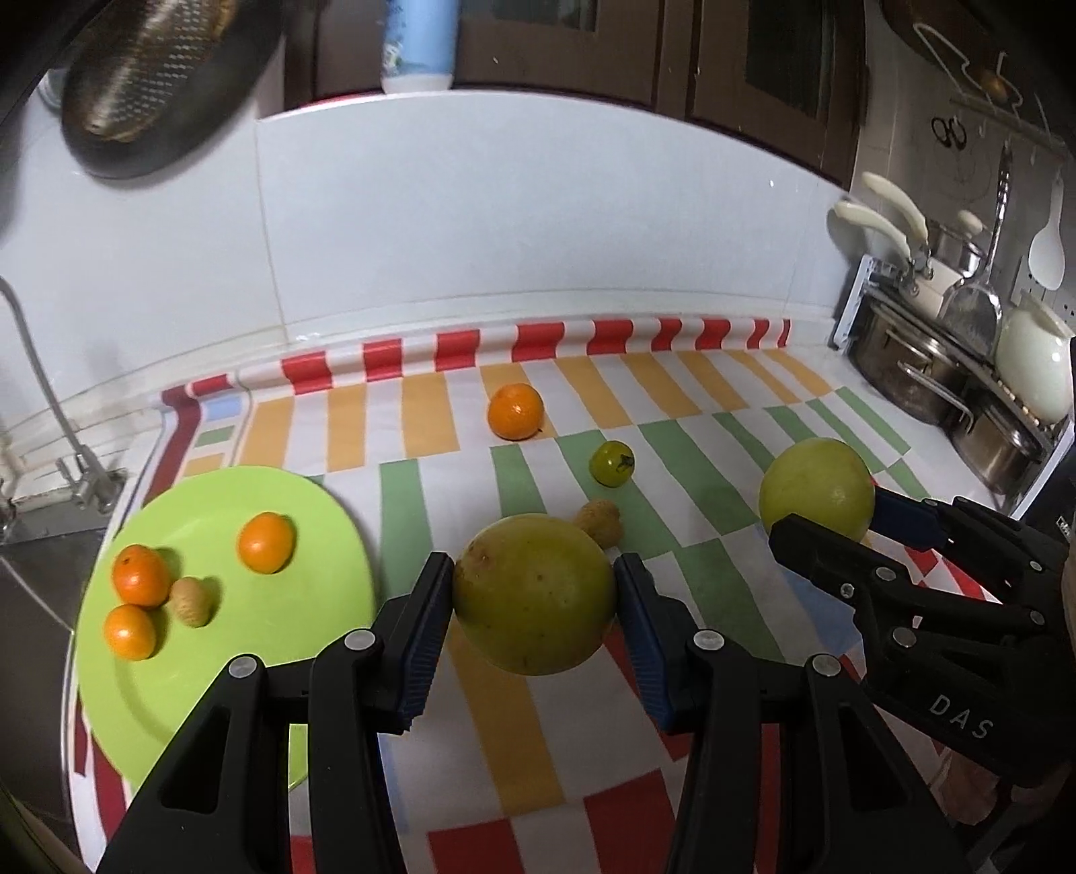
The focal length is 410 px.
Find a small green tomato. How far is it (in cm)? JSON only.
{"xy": [614, 459], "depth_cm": 25.4}
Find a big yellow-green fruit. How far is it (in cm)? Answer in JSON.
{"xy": [532, 583], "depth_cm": 9.7}
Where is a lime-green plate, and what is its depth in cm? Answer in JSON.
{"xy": [282, 617], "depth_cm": 17.5}
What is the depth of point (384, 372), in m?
0.34
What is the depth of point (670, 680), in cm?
7.0
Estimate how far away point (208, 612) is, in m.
0.16
